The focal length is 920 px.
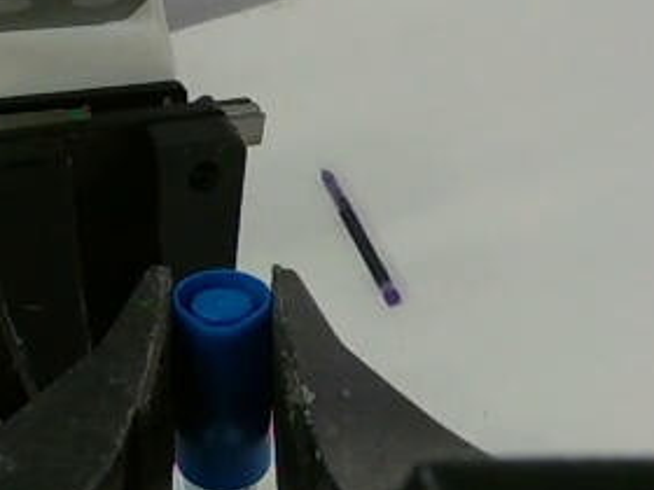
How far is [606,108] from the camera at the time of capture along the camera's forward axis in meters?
0.642

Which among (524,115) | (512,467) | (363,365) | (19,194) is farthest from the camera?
(524,115)

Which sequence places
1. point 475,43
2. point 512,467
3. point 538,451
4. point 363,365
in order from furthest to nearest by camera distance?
point 475,43 → point 538,451 → point 363,365 → point 512,467

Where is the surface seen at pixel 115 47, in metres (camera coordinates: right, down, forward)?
(-0.048, -0.045, 0.200)

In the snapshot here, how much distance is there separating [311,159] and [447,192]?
0.098 metres

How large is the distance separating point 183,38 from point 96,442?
0.685m

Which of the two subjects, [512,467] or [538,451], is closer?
[512,467]

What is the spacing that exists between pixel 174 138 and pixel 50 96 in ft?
0.100

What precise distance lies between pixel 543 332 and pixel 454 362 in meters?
0.055

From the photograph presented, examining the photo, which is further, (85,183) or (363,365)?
(85,183)

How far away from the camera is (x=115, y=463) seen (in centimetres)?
7.6

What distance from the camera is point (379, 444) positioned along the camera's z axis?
0.084 m

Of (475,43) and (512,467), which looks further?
(475,43)

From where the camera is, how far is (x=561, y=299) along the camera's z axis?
1.831 feet

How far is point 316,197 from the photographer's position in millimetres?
624

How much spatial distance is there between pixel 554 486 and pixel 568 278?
547 mm

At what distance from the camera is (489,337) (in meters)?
0.549

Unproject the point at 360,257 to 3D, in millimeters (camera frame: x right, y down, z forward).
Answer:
(20, 7, 591)

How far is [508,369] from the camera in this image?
53.6 centimetres

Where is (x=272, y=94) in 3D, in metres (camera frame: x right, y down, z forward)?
(-0.042, -0.114, 0.685)

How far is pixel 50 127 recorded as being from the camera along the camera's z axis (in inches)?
7.48

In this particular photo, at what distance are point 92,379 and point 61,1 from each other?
0.097 m

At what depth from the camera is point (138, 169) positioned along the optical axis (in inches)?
8.00
